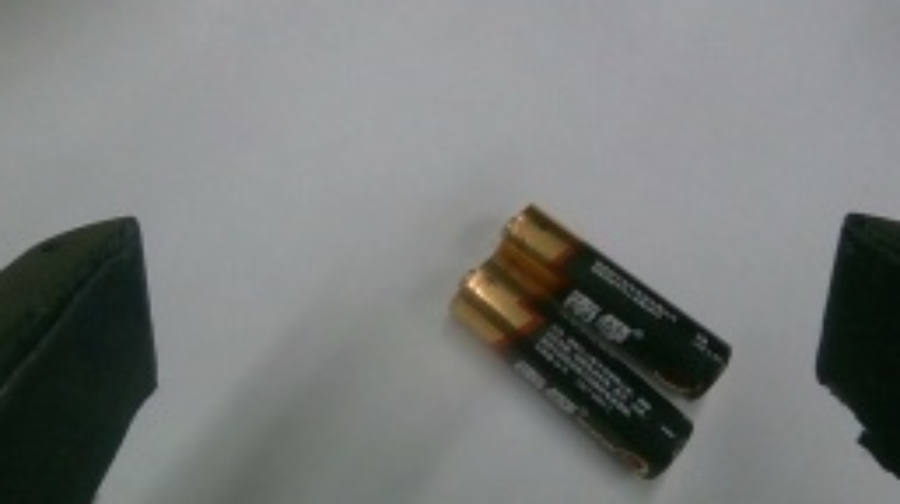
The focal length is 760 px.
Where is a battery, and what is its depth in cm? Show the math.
Location: (593, 386)
Opposite edges: (464, 281), (675, 454)
Apparent size = sqrt((675 - 464)^2 + (454 - 281)^2) = 273 px
Physical size: about 5.0 cm
Depth = focal length * physical size / apparent size = 760 * 5.0 / 273 = 13.9 cm
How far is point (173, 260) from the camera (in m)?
0.150
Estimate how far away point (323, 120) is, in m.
0.174
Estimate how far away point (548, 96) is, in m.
0.190
